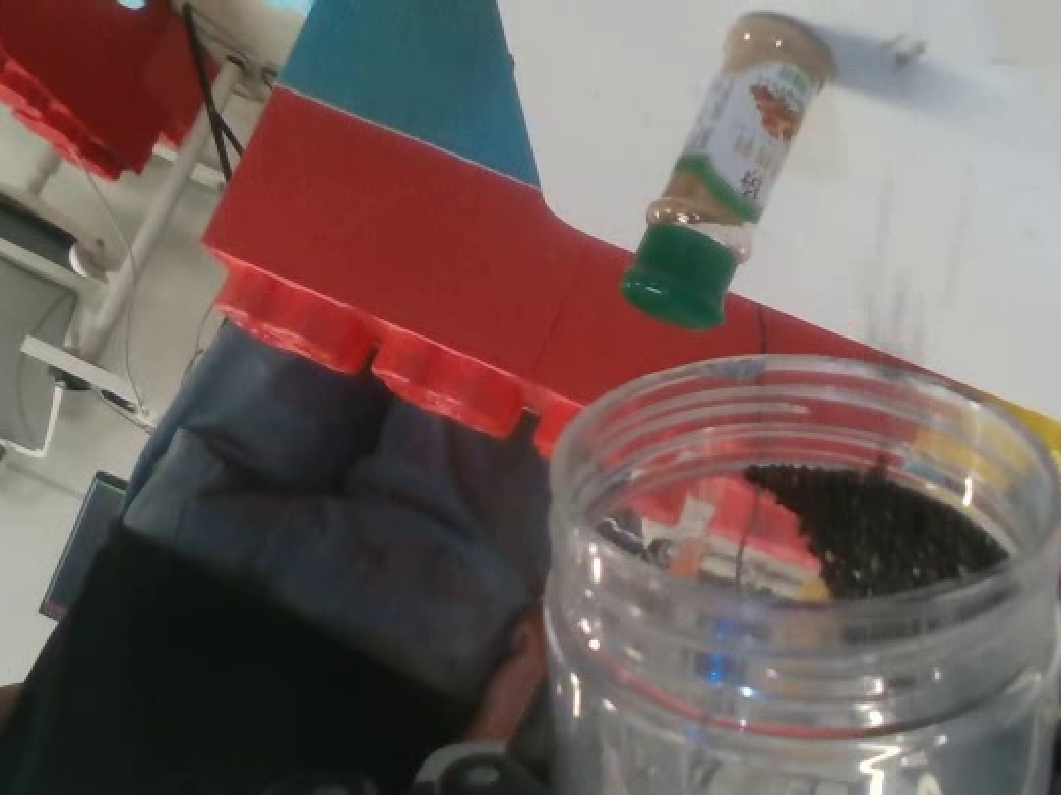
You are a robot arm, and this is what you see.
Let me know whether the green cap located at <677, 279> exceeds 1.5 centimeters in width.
Yes.
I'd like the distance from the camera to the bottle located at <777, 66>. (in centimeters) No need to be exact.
40 centimeters.
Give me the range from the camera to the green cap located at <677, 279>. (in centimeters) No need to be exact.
40 centimeters.
